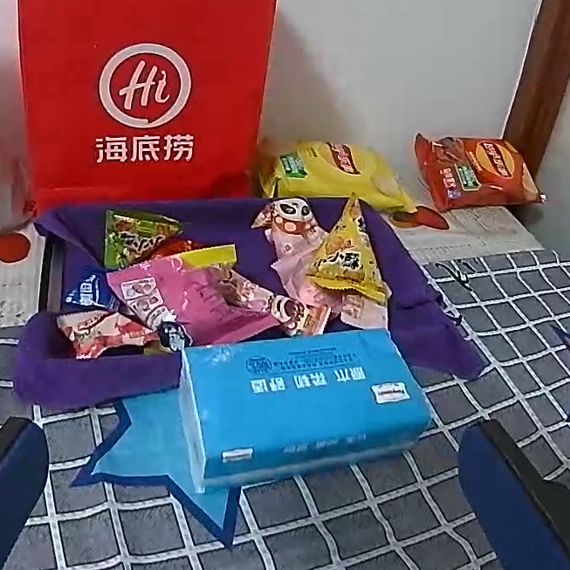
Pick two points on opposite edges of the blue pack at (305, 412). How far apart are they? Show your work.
Actual size ~ 9.0 cm
Endpoints: (295, 338), (314, 469)
Size in pixels = sqrt((314 - 295)**2 + (469 - 338)**2) = 132 px
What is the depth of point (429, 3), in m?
0.618
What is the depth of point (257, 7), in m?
0.434
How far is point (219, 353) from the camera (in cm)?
35.5
